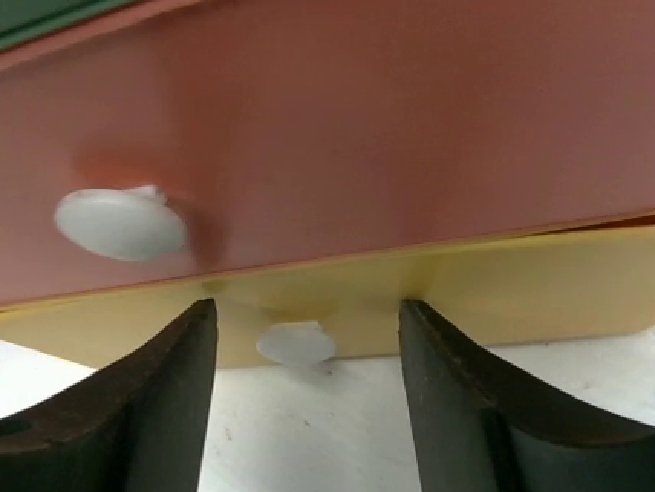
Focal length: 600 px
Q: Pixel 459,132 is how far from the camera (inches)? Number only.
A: 3.3
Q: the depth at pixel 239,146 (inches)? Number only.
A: 3.5
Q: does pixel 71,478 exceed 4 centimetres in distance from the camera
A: Yep.
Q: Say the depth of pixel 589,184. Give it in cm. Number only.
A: 9.7
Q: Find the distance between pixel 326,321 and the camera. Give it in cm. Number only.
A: 15.7
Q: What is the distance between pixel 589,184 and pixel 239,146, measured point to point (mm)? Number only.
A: 56
